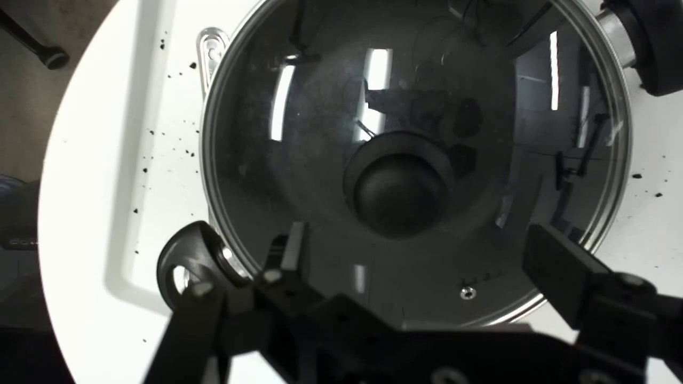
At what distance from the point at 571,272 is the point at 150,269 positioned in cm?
42.5

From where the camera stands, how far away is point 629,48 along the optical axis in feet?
0.72

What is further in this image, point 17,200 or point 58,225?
point 17,200

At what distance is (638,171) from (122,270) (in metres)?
0.51

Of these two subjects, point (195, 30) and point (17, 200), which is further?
point (17, 200)

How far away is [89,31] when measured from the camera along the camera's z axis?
3.927ft

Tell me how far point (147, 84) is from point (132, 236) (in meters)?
0.17

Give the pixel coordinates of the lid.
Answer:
(411, 160)

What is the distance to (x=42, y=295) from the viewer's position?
31.91 inches

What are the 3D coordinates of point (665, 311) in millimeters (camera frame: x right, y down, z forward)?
(92, 33, 111)

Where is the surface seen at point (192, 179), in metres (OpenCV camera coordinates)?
(-0.151, -0.014, 0.396)

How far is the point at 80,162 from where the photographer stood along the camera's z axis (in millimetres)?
423

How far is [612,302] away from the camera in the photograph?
0.10 m

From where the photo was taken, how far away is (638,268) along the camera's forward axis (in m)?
0.35

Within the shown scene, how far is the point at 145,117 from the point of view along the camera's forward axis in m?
0.39

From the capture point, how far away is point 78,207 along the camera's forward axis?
43.9 centimetres

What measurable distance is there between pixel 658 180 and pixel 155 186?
18.25 inches

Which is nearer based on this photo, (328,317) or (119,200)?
(328,317)
